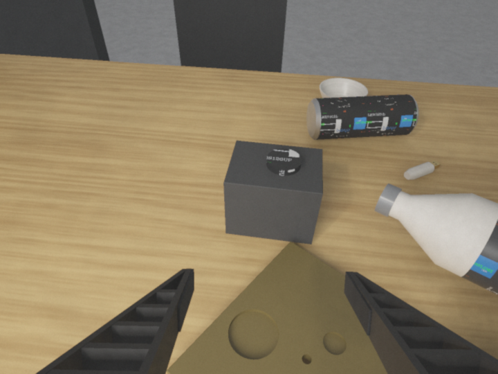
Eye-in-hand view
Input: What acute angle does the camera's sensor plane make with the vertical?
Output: around 43°
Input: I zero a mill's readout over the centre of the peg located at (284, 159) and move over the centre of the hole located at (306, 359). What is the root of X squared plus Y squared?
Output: around 149 mm
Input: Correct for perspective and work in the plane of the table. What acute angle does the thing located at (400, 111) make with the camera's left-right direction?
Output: around 7°
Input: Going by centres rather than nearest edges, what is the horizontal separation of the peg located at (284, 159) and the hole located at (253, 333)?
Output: around 132 mm
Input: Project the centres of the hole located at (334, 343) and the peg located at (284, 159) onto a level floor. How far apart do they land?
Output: around 141 mm
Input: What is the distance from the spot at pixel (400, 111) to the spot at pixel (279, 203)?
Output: around 235 mm
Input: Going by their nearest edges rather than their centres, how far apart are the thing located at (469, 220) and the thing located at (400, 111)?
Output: around 118 mm
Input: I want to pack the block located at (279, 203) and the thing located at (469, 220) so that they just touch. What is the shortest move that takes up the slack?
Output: around 55 mm
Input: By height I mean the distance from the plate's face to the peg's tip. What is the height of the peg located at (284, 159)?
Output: around 6 mm
